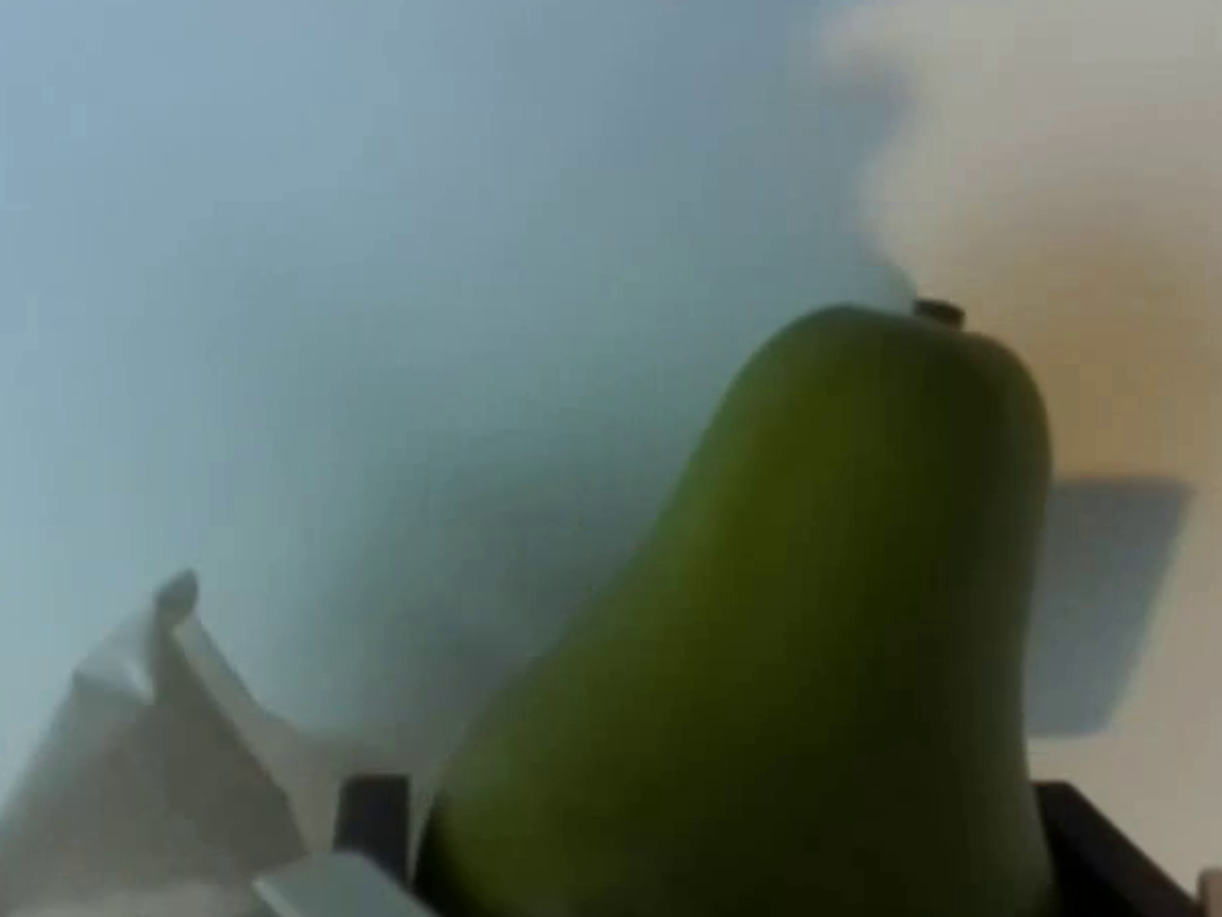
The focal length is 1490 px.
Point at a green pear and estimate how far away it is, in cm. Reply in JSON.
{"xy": [757, 783], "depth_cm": 12.8}
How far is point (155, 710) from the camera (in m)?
0.18
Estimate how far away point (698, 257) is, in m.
0.17
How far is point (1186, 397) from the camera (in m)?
0.18
